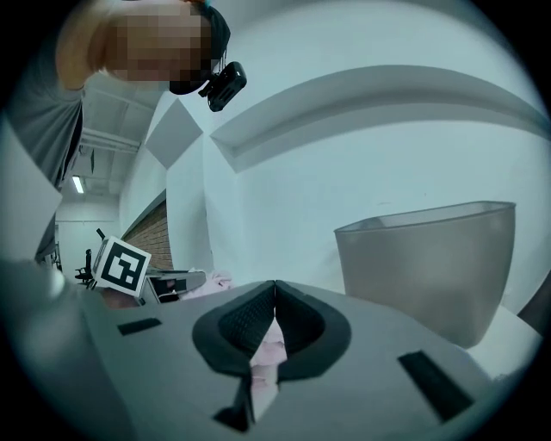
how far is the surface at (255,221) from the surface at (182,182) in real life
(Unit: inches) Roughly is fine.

15 in

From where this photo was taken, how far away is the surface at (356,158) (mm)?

398 mm

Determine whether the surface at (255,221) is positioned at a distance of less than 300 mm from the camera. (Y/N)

N

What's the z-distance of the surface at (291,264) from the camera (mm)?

507 mm

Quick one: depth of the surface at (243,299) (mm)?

76 mm

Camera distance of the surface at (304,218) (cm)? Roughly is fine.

48 cm

